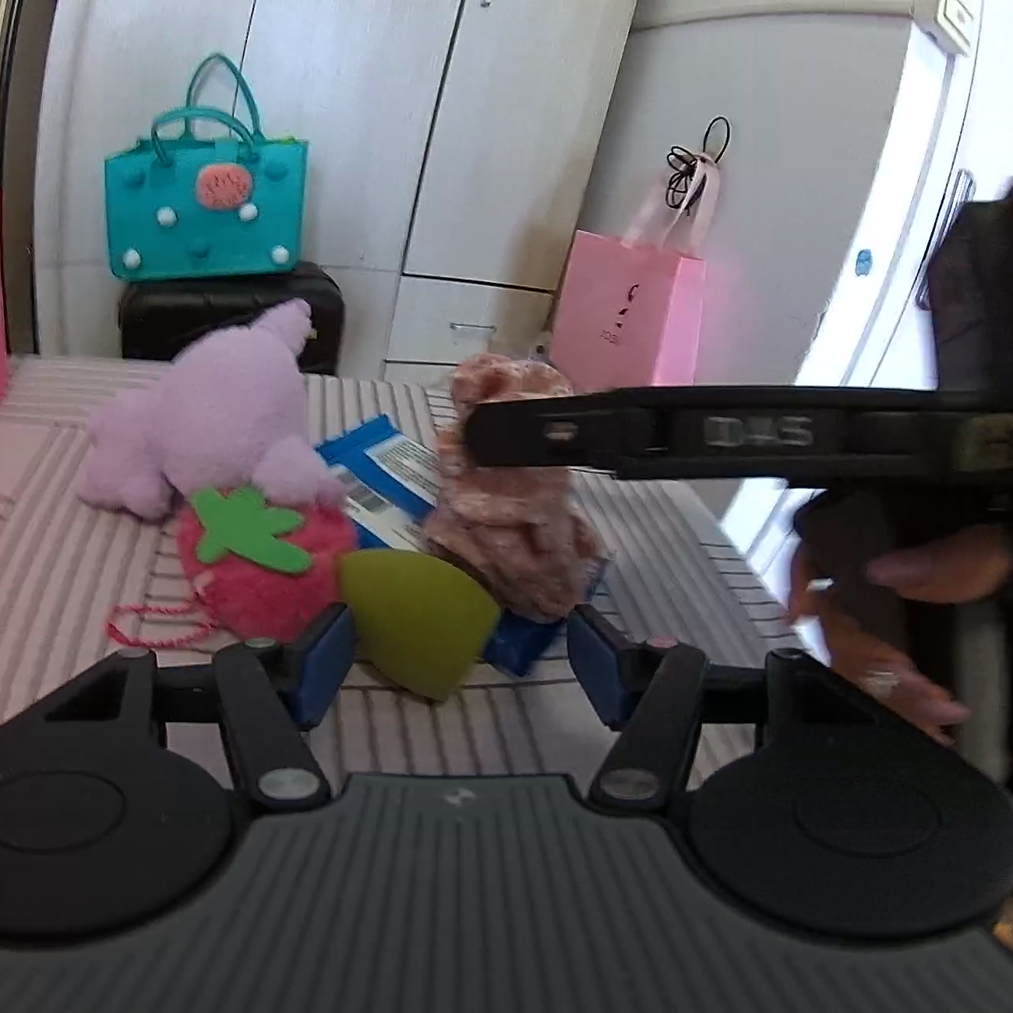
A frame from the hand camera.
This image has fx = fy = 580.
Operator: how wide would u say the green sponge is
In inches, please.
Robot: 1.9 inches
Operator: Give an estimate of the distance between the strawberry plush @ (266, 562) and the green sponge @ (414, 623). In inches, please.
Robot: 1.8 inches
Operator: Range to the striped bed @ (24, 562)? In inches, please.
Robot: 6.7 inches
